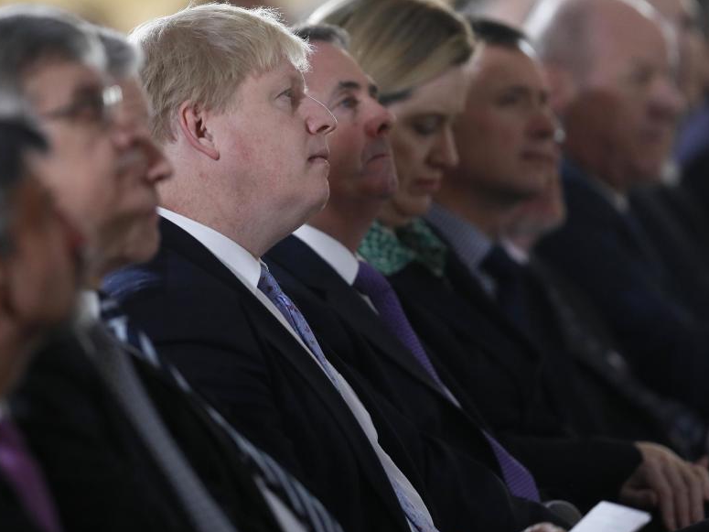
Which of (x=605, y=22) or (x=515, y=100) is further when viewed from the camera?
(x=605, y=22)

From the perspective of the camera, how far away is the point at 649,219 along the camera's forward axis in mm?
10671

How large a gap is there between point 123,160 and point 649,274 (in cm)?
589

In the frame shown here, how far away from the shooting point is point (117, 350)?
11.8ft

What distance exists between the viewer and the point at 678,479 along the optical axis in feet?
19.6

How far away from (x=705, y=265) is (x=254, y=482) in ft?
25.0

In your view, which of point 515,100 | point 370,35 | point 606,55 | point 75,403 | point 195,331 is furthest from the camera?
point 606,55

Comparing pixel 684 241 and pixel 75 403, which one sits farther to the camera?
pixel 684 241

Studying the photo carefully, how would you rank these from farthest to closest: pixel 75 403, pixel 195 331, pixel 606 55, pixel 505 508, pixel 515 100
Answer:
pixel 606 55 → pixel 515 100 → pixel 505 508 → pixel 195 331 → pixel 75 403

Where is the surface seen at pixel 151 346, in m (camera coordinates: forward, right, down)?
(3.88, -0.28, 0.11)

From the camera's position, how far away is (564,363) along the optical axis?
25.0 ft

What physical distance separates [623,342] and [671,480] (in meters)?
2.86

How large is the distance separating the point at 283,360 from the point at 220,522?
3.62ft

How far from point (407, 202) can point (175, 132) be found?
1.56 metres

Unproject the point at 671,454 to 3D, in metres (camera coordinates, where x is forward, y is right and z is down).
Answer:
(6.27, 0.70, 0.42)

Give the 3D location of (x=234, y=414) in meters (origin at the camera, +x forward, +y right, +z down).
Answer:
(4.28, -0.18, 0.22)

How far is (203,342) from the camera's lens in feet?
14.3

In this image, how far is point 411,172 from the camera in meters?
6.45

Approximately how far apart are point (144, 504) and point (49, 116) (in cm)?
46

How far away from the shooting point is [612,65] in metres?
9.92

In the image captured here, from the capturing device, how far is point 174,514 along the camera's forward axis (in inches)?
134

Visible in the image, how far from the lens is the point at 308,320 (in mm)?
5355

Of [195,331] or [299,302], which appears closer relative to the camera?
[195,331]
